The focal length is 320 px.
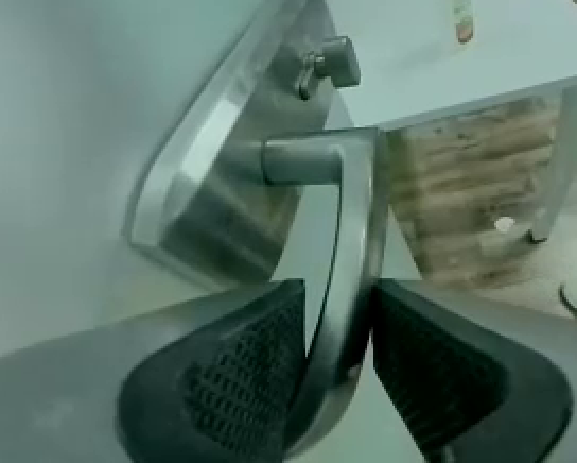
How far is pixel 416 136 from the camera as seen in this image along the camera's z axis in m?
1.31

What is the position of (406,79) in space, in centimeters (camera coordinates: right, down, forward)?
(20.6, -25.9, 49.1)

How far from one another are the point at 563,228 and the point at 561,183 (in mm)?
347

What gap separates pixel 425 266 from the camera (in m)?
1.09

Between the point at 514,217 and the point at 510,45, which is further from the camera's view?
the point at 514,217

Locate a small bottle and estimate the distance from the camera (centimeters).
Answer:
[461,15], 39.1 centimeters

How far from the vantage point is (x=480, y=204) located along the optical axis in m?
1.07

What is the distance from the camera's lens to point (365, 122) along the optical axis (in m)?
0.49

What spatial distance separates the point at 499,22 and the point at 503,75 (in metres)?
0.17

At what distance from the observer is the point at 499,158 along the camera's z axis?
108.8cm

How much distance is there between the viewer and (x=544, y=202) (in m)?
0.76

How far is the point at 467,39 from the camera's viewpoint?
435 mm

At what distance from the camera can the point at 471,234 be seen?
104.8cm

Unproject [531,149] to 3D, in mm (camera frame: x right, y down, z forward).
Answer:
(957, -267, 1029)

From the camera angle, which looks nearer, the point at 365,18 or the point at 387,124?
the point at 387,124

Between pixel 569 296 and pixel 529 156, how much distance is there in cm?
55.7

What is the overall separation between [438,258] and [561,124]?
652 mm

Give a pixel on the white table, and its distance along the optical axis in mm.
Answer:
(522, 69), 386 mm

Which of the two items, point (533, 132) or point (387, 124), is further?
point (533, 132)
